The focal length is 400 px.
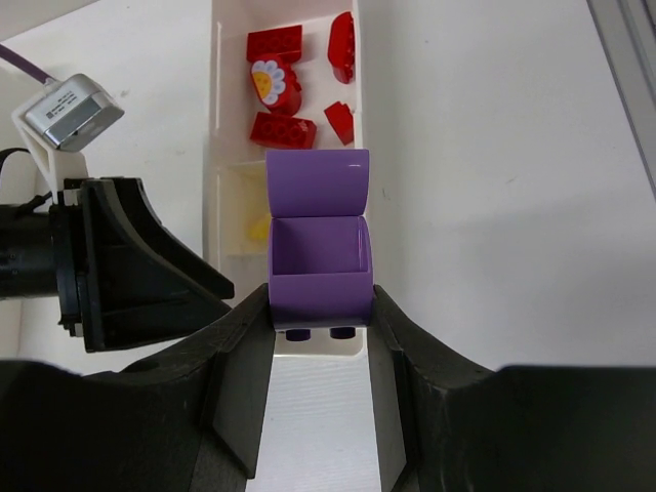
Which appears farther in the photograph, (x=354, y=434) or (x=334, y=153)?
(x=354, y=434)

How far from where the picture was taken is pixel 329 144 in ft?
1.407

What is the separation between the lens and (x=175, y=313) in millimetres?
248

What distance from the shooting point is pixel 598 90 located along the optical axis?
0.376 meters

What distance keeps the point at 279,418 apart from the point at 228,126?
299 mm

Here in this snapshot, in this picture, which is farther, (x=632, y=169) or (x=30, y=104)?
(x=632, y=169)

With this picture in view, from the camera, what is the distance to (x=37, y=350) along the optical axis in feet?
1.609

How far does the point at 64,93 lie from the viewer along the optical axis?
22.8 centimetres

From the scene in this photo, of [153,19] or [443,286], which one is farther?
[153,19]

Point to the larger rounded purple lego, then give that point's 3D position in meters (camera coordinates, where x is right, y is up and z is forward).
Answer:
(318, 241), at (-0.006, 0.001, 0.129)

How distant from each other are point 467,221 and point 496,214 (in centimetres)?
2.7

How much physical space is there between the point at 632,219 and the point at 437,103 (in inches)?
8.32

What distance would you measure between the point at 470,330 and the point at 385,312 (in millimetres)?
296

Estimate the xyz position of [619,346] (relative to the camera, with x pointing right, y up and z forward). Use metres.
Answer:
(0.249, -0.091, 0.350)

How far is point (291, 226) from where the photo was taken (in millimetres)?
129

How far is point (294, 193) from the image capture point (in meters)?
0.124

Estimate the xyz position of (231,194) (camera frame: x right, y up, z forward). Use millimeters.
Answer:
(-101, 47, 384)

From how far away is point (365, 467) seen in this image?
387 mm
